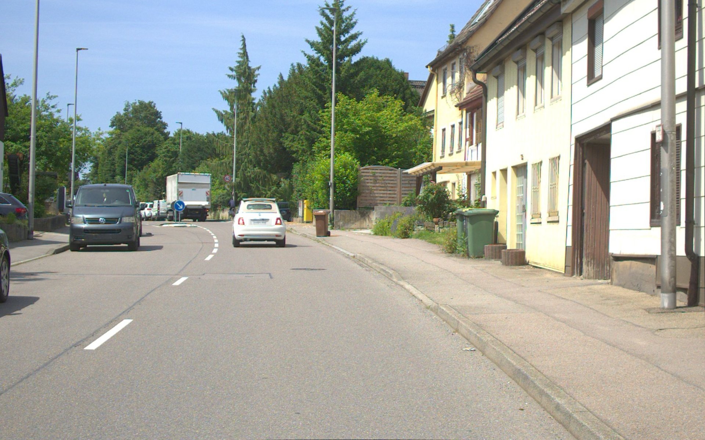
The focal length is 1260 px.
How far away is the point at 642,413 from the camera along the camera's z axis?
26.9 ft

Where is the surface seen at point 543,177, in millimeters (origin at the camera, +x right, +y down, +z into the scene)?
(3826, -743, 24844)

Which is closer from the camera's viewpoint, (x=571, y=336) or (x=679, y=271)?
(x=571, y=336)

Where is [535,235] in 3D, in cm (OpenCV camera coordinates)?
(386, 42, 2627)

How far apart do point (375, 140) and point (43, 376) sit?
171 feet

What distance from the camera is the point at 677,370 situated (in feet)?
33.0

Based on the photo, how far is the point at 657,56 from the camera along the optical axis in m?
17.1

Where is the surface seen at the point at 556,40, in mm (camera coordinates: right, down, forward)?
(3959, -3338, 24092)

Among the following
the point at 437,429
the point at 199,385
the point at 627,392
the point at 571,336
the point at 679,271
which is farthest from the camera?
the point at 679,271

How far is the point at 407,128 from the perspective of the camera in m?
61.3

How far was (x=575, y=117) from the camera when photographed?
2250 cm

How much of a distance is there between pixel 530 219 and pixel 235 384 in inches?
689

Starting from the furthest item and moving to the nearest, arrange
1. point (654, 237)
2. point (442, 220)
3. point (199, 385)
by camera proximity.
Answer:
point (442, 220), point (654, 237), point (199, 385)

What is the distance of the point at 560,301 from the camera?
16.6 meters

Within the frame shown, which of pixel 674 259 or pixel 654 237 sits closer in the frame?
pixel 674 259

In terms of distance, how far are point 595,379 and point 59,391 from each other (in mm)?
4136

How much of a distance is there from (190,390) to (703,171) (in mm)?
7577

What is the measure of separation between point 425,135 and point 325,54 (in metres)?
9.80

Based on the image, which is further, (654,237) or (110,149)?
(110,149)

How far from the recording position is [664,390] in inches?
357

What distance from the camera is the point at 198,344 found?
42.0 ft

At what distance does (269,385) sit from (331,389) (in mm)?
564

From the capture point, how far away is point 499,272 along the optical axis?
22826 millimetres
